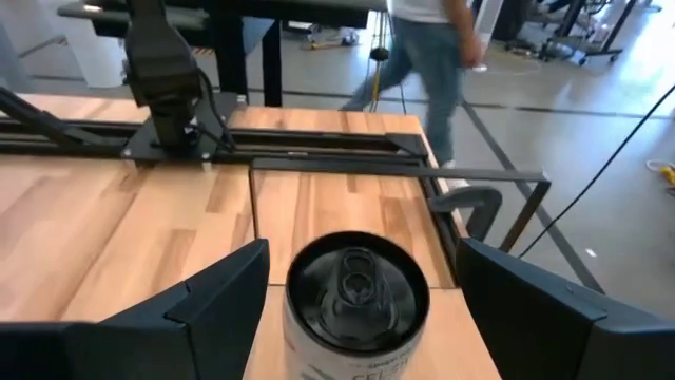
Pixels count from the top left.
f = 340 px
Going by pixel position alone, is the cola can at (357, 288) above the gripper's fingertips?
No.

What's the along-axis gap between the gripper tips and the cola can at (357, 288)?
1.3 cm along the approach axis.

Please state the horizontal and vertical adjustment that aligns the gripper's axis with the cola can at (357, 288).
Shift 0.2 cm to the left and 2.4 cm down.

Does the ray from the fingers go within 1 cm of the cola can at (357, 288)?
No.

